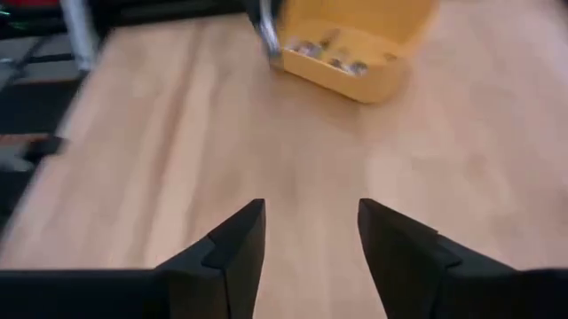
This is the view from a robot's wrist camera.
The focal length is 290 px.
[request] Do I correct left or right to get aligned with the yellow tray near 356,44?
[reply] right
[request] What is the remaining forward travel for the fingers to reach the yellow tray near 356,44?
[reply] 34.7 cm
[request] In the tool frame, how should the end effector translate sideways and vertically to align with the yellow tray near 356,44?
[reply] right by 8.9 cm; up by 6.9 cm
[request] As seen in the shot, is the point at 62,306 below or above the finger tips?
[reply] below
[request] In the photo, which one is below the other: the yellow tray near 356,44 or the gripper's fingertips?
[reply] the gripper's fingertips
